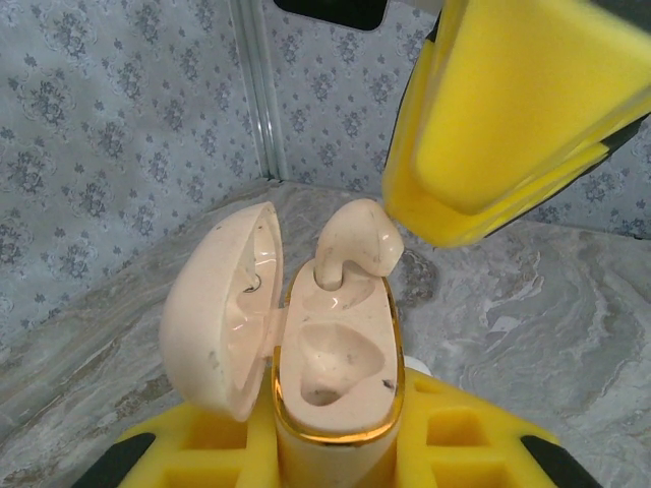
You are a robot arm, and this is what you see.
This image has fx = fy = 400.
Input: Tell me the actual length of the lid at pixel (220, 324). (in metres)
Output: 0.039
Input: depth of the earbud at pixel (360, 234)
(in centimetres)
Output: 8.1
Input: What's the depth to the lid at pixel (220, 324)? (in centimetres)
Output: 6.0
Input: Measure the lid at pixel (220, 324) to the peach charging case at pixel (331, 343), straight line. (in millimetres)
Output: 22
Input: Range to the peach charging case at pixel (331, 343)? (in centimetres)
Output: 7.3
